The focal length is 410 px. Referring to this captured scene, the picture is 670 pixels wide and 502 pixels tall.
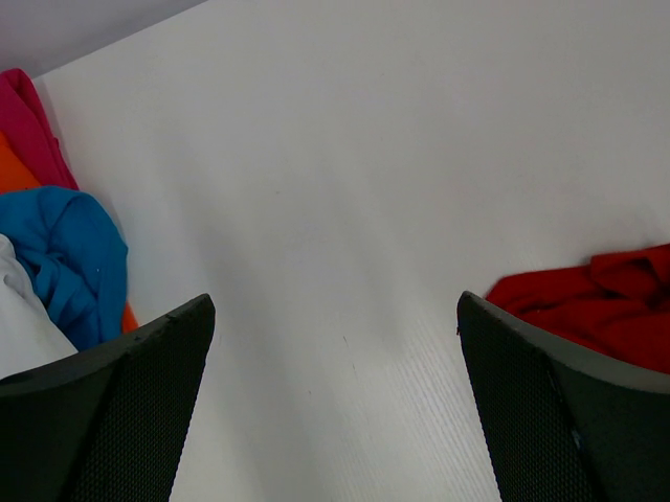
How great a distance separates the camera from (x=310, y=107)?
405 millimetres

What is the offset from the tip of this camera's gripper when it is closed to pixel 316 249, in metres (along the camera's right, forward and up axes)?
(-0.019, 0.237, 0.022)

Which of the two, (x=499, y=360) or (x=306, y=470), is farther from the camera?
(x=306, y=470)

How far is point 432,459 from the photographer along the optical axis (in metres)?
0.35

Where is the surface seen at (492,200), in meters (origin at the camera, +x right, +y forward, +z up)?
(0.144, 0.381, 0.050)

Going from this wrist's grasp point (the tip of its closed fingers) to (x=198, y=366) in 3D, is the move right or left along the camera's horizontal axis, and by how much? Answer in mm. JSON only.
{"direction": "left", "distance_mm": 45}

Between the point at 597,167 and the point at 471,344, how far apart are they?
1.085ft

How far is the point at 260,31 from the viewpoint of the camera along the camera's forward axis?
16.52 inches

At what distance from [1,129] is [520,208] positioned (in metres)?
0.49

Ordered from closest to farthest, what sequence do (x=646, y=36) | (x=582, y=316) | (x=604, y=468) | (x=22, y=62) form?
1. (x=604, y=468)
2. (x=582, y=316)
3. (x=646, y=36)
4. (x=22, y=62)

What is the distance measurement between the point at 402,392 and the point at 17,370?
306 millimetres

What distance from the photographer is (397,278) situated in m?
0.38

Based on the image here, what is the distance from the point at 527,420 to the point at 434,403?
0.28 meters

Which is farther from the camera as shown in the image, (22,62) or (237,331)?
(22,62)

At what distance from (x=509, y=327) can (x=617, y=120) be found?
1.241ft

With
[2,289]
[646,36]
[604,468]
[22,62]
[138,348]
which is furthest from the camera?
[22,62]

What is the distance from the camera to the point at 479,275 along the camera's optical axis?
0.37m

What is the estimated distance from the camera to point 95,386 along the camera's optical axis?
0.258ft

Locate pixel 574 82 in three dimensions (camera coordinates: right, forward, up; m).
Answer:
(0.227, 0.390, 0.166)

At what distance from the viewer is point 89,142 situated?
415 millimetres

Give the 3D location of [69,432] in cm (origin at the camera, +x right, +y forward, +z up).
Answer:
(-4.7, 7.1, -3.1)

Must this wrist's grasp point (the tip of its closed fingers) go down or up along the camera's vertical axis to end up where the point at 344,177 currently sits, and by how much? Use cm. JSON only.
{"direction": "up", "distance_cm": 9.2}

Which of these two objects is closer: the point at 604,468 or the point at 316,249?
the point at 604,468

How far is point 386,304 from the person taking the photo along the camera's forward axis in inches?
14.77

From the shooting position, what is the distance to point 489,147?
388 millimetres

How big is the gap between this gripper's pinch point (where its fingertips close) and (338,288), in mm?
231

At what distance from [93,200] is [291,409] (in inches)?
10.29
